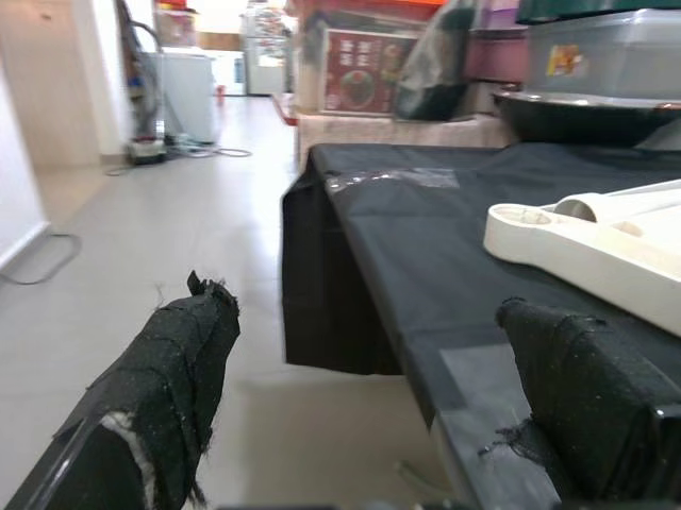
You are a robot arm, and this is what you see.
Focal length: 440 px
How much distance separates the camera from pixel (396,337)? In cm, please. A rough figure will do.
26 cm.
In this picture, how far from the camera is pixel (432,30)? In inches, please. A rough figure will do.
37 in.
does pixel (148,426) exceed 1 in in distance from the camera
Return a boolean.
True
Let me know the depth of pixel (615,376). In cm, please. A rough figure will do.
7 cm.
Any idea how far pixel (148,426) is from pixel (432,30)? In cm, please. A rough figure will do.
104 cm.
